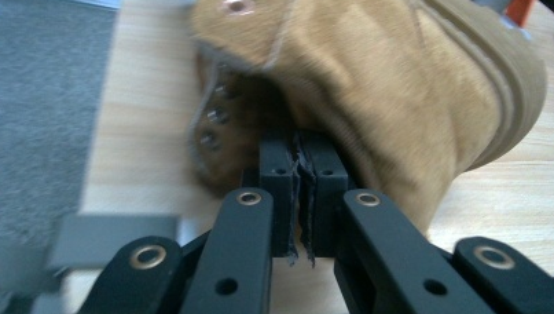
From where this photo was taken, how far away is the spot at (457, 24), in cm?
Approx. 13.0cm

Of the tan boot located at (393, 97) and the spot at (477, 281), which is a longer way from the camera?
The tan boot located at (393, 97)

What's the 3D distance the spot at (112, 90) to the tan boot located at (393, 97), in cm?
Approx. 14.2cm

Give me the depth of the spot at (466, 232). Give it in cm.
Approx. 18.5cm

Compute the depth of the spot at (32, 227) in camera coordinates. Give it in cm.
Approx. 64.4cm

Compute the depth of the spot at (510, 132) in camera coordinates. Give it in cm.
Approx. 14.2cm

